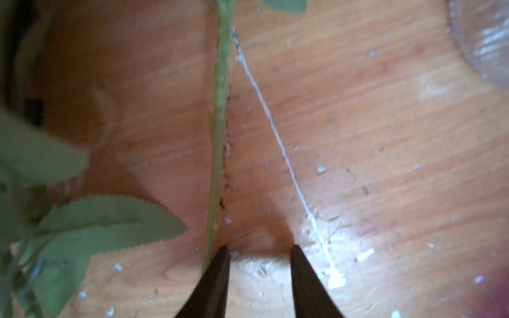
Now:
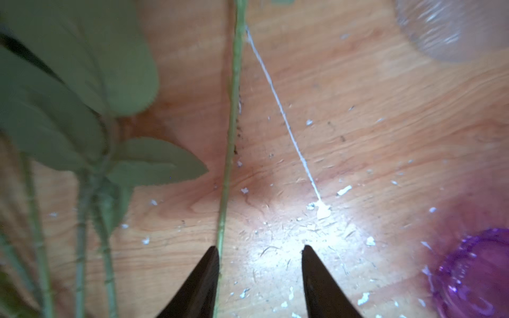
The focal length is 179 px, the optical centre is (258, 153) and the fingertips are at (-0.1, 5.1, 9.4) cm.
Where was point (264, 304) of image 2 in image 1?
out of view
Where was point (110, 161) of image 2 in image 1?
[42, 238]
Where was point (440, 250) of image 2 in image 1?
out of view
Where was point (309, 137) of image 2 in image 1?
[320, 189]
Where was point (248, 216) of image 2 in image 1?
[240, 285]
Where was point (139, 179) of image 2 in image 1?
[91, 247]
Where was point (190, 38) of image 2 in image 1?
[160, 56]
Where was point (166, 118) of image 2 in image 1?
[129, 162]
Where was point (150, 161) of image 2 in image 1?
[106, 224]
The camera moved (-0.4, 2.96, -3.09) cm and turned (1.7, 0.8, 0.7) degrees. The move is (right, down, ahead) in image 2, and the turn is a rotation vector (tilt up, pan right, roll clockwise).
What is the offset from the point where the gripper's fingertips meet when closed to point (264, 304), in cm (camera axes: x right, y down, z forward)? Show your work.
In image 1: out of view, so can't triangulate
Depth ~ 13.7 cm
Right of the camera ~ 0.4 cm
Down from the camera ~ 10.9 cm
Offset = (right, down, depth) - fingertips = (0.4, 10.9, 13.7) - (-0.1, 5.1, 9.4) = (0.5, 5.8, 4.3) cm
Between the fingers? no
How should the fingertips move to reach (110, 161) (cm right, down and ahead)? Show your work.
In image 1: (42, 238)
Lens distortion: small
With the camera's turn undone = (42, 238) rotated by (-1.7, -0.8, -0.7) degrees = (34, 249)
Disparity in y = 249 - 161 = 88 px
Pixels from centre = 249 - 153 = 96 px
Depth = (focal length * move down - pixels from centre * move ahead) / disparity = (179 * 2.96 - 96 * (-3.09)) / 88 = (529.84 - (-296.64)) / 88 = 826.48 / 88 = 9.4 cm
Right of the camera = (x - centre x) * depth / focal length = (110 - 258) * 9.4 / 179 = -7.8 cm
Down from the camera = (y - centre y) * depth / focal length = (161 - 153) * 9.4 / 179 = 0.4 cm
Offset = (right, down, depth) - fingertips = (-7.8, 0.4, 9.4) - (-0.1, 5.1, 9.4) = (-7.7, -4.7, 0.0) cm
Between the fingers? no
